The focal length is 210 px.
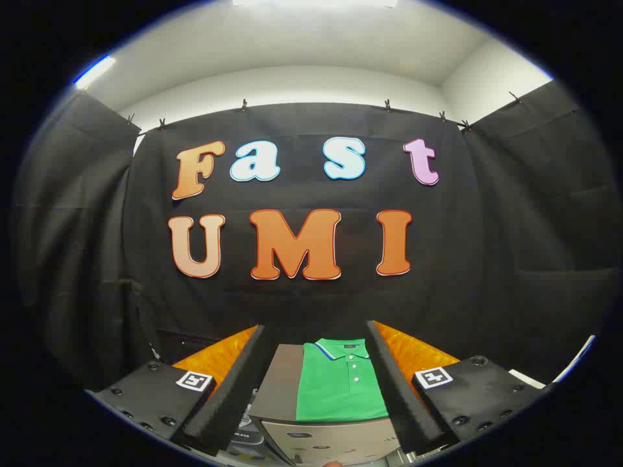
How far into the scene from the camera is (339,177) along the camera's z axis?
2.944 ft

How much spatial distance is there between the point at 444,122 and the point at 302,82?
3.116 ft

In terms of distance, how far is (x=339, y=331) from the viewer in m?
0.855

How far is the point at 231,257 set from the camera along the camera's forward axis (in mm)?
847

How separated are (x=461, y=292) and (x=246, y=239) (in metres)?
1.125

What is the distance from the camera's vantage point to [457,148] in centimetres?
92.8

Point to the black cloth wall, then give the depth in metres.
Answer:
(311,305), 0.857 metres

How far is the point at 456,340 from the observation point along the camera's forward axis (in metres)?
0.839

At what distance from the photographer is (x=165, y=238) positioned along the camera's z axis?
843mm

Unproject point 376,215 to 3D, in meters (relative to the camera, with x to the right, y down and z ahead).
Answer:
(0.286, -0.091, 0.887)

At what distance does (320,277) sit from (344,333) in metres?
0.337

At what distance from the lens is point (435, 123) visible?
0.945m

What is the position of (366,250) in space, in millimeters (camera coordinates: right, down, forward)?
(235, 84, 876)

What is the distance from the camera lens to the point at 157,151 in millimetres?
833

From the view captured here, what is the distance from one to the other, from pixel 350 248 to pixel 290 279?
296 mm

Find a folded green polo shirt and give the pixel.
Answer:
[339,389]
